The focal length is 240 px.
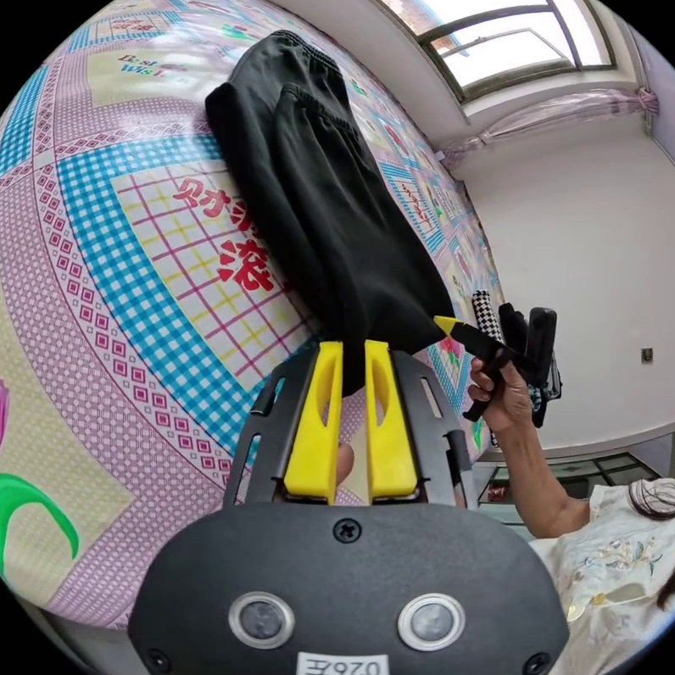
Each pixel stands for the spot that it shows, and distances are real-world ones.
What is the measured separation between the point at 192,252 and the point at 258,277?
45mm

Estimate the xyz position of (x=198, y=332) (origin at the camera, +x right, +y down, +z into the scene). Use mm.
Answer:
(-74, -3, 115)

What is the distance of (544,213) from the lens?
110.5 centimetres

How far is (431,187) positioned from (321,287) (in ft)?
2.580

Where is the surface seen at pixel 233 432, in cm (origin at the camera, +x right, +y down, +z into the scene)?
(-5.7, 5.1, 11.7)

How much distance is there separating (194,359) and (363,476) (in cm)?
15.5

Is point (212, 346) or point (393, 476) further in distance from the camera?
point (212, 346)

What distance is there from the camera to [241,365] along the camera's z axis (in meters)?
0.129

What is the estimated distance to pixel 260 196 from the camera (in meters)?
0.146

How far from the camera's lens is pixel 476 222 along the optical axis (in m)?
1.463

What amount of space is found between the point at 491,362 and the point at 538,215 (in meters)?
1.718

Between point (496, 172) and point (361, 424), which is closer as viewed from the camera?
point (361, 424)

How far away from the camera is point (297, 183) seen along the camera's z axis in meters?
0.160

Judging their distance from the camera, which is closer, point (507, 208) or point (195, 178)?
point (195, 178)

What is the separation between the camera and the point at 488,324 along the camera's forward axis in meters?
0.604

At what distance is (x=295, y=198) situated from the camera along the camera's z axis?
16.1 centimetres

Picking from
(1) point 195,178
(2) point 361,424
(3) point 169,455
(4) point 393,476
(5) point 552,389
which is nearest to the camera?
(4) point 393,476

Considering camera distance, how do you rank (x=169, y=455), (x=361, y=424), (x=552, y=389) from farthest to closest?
(x=552, y=389), (x=361, y=424), (x=169, y=455)

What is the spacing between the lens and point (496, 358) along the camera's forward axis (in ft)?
0.786

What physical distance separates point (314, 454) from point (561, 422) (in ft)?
5.146

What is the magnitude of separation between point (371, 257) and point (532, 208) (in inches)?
71.85

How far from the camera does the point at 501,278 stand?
52.99 inches

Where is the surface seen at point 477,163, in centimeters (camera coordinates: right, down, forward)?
(103.4, -135.1, 133.8)
